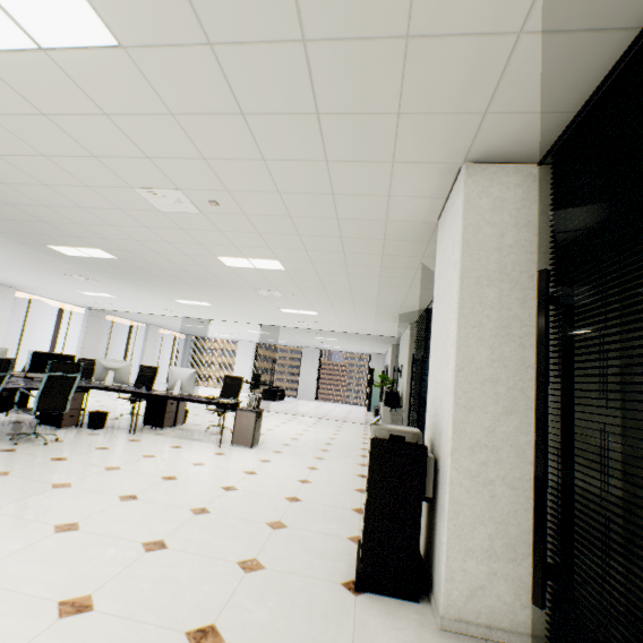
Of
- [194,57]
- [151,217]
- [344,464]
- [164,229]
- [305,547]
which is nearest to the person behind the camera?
[194,57]

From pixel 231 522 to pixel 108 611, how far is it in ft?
4.52

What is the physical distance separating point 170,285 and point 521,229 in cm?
733

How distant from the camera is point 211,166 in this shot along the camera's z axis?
9.89ft

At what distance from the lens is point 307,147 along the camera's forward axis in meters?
2.63

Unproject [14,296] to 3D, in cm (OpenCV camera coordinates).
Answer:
(-949, -80, 1099)

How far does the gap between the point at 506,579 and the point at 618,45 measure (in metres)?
2.83

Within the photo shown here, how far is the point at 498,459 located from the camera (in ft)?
7.49

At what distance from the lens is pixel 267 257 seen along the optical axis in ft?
17.3

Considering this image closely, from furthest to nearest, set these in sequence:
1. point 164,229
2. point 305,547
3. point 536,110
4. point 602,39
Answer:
point 164,229 → point 305,547 → point 536,110 → point 602,39

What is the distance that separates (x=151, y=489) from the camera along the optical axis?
3829mm

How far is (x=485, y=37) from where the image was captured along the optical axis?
5.52 ft

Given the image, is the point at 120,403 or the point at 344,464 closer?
the point at 344,464

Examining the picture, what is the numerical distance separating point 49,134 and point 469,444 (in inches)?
151

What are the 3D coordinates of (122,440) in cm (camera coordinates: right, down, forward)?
(-322, 192, 582)

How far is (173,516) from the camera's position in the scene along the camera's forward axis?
323 centimetres

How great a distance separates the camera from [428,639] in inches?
81.3

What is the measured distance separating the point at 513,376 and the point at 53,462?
5.06m

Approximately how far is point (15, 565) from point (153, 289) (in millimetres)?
7175

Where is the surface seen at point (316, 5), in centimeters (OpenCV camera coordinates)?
(-2, -142, 160)

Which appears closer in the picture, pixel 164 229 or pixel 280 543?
pixel 280 543

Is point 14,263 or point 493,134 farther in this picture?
point 14,263

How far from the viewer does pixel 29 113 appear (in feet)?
8.40
